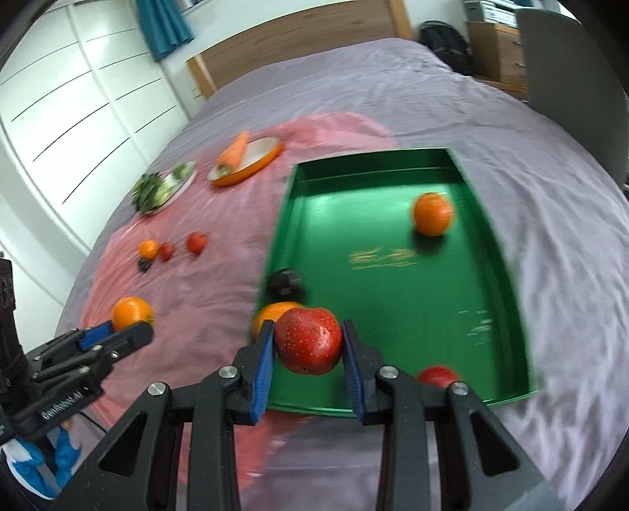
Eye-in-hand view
1. Estimate the distance that separates the spot at (x=205, y=231) and the red strawberry at (x=308, y=340). Use a full sentence.
Going straight from the spot at (x=205, y=231) to the red strawberry at (x=308, y=340) covers 30.4 centimetres.
2. Please compute the straight-line distance between the spot at (x=333, y=239) and the spot at (x=203, y=347). Use a full sentence.
The distance of the spot at (x=333, y=239) from the spot at (x=203, y=347) is about 17.6 centimetres.
3. How much distance lies between the spot at (x=454, y=173) and the spot at (x=206, y=379), point to point? Use a full sentence.
The Euclidean distance from the spot at (x=454, y=173) to the spot at (x=206, y=379) measures 32.3 centimetres.
